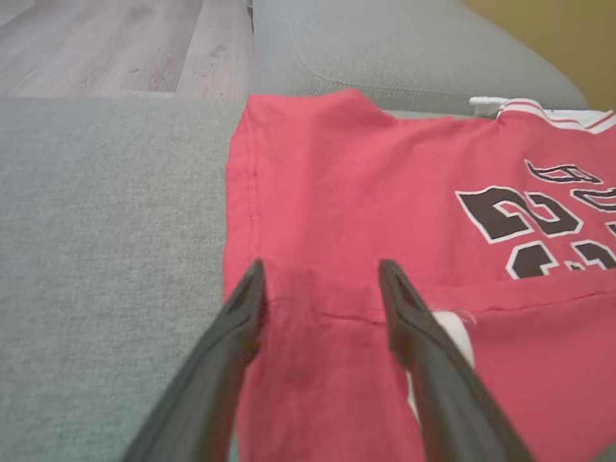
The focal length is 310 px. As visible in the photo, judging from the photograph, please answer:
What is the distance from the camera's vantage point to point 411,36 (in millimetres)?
511

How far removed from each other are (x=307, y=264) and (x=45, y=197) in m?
0.14

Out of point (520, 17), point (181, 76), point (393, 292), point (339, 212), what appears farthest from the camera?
point (181, 76)

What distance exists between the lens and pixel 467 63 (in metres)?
0.49

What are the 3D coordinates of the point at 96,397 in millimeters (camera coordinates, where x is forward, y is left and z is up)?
(105, 72, -57)

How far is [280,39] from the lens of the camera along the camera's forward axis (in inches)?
21.31

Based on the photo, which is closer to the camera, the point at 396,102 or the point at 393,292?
the point at 393,292

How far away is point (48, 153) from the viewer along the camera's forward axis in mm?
195

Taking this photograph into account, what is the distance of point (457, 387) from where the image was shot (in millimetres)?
63

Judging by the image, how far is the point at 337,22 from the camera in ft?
1.72

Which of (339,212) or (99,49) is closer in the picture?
(339,212)

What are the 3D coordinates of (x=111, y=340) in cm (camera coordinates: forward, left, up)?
(11.9, 7.4, -4.1)

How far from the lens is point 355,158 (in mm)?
203

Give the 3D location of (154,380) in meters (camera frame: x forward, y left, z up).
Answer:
(0.111, 0.055, -0.053)

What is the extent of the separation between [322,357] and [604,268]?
0.555 ft

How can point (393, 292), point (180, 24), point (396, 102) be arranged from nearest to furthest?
point (393, 292) → point (396, 102) → point (180, 24)

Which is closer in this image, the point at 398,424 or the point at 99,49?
the point at 398,424

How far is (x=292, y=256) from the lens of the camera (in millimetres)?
144

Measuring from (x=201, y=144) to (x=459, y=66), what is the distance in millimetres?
449

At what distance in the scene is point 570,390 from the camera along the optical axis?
11.6 centimetres

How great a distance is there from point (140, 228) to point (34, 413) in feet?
0.27

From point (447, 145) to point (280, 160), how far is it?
0.13 meters

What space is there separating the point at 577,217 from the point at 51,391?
28.6 cm
